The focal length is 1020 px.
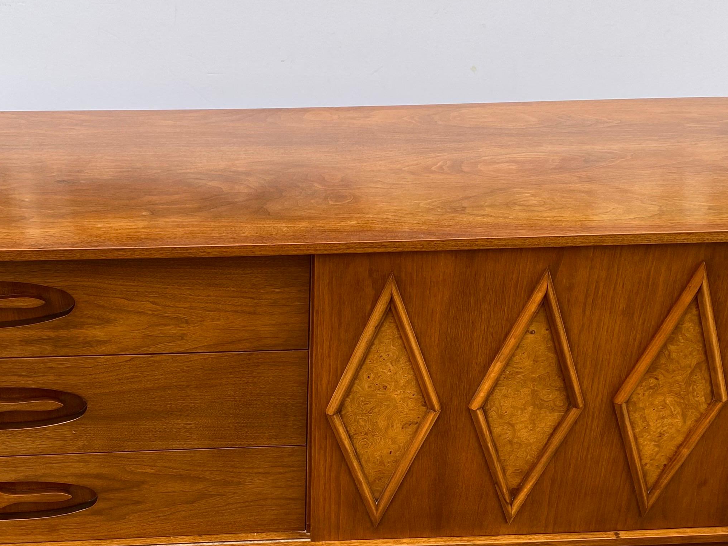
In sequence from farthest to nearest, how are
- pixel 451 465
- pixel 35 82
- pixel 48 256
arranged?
pixel 35 82 > pixel 451 465 > pixel 48 256

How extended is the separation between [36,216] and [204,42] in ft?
2.53

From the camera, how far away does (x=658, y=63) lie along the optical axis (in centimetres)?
228

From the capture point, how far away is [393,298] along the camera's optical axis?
1540 mm

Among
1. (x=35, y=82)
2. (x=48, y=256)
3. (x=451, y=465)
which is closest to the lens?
(x=48, y=256)

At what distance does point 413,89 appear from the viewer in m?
2.26

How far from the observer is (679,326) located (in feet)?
5.34

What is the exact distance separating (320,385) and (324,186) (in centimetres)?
32

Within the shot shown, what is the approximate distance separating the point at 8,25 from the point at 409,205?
102 cm

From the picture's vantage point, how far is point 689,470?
69.1 inches

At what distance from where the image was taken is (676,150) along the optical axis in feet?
5.98

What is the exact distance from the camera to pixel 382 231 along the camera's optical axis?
1.51 meters

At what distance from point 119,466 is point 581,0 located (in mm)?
1347

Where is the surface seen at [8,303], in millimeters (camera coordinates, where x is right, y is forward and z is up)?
(-533, 1486, -44)

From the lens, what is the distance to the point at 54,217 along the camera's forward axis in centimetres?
150

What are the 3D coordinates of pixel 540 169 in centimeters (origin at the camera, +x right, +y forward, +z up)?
(29, 174, 17)

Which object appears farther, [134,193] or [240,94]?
[240,94]

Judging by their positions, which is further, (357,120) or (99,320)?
(357,120)

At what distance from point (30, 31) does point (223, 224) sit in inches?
33.8

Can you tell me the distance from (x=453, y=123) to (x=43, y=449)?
94 centimetres

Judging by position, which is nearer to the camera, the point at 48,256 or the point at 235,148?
the point at 48,256

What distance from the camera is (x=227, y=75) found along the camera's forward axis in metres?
2.19

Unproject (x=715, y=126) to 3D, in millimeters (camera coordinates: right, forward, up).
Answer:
(637, 1936, 263)
